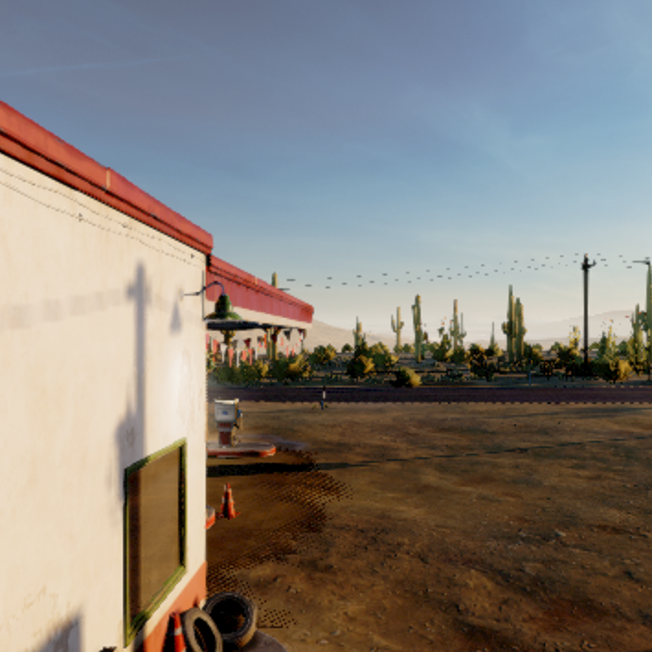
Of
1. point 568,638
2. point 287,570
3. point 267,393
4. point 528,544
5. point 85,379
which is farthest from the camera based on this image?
point 267,393

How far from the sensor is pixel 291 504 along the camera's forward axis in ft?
42.9

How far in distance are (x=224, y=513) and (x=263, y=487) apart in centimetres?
253

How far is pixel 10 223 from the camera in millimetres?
3465

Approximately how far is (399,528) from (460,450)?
7.96 metres

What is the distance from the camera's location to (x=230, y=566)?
944 cm

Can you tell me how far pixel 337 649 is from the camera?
6.95m

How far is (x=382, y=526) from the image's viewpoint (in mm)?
11534

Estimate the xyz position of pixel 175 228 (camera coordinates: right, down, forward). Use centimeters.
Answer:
(-164, -104, 625)

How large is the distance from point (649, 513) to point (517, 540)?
3.44 metres

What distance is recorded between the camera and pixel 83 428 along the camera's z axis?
14.3ft

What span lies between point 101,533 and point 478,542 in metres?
7.89

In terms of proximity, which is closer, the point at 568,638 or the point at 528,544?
the point at 568,638

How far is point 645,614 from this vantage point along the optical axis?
8.07m

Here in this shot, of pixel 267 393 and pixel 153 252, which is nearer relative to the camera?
pixel 153 252

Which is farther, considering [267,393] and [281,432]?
[267,393]

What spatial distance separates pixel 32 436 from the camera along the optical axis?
12.0 feet

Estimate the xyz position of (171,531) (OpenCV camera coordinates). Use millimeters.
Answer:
(-1752, 2323, 6448)

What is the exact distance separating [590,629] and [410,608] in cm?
224

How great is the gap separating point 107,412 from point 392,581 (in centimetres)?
594

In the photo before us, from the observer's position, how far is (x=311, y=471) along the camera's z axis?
16346 mm

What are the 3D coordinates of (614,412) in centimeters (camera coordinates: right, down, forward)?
(1202, 369, 2563)

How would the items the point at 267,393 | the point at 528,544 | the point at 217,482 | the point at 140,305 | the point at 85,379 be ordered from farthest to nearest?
the point at 267,393 → the point at 217,482 → the point at 528,544 → the point at 140,305 → the point at 85,379
